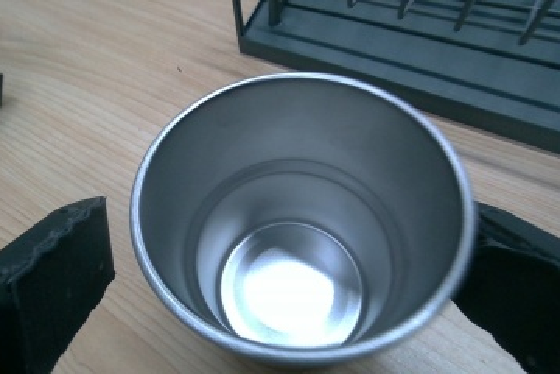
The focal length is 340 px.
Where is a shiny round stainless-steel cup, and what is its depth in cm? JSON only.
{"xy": [305, 211], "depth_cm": 13.9}
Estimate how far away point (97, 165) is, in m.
0.206
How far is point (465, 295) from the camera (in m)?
0.074
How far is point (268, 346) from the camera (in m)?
0.064
